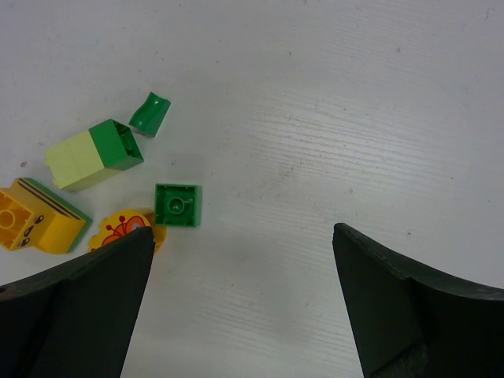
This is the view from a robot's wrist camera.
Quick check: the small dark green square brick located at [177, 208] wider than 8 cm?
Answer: No
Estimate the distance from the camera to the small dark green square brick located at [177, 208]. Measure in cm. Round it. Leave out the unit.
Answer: 24
